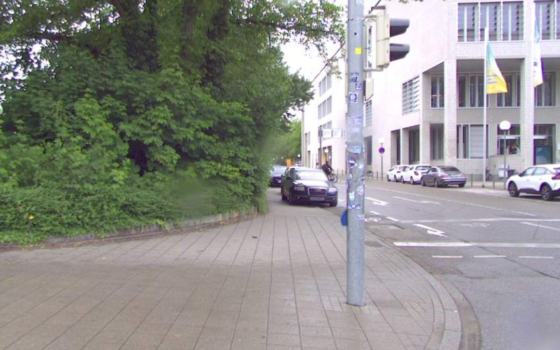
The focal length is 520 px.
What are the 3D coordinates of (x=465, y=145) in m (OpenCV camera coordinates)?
(15.25, -2.41, 46.55)

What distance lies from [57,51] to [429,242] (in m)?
9.78

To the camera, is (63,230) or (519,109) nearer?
(63,230)

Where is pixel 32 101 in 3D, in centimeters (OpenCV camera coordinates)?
(-588, -169, 1151)

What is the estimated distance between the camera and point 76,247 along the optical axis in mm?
8402

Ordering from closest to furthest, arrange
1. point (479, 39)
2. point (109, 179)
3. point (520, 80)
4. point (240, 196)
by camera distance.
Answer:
point (109, 179) < point (240, 196) < point (479, 39) < point (520, 80)

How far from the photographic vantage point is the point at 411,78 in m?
49.5

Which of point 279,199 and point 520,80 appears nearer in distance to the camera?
point 279,199

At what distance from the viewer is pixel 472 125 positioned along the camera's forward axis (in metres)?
46.7

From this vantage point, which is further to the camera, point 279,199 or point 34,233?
point 279,199

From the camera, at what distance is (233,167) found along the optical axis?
13.6 m

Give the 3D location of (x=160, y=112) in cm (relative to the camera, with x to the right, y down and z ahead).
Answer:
(-262, -131, 1103)

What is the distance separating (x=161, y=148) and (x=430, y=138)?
38.0 meters

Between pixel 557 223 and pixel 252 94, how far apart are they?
838 centimetres

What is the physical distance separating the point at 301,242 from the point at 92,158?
4.42 m

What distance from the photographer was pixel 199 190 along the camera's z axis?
12304 millimetres

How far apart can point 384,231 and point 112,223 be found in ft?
21.6

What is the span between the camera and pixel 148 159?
11.8 metres

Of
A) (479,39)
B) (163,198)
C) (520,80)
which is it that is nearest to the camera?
(163,198)

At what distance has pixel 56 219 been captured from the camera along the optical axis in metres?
8.72

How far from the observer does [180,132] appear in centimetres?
1162

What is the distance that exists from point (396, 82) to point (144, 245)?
47.9m

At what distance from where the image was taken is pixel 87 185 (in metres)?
9.29
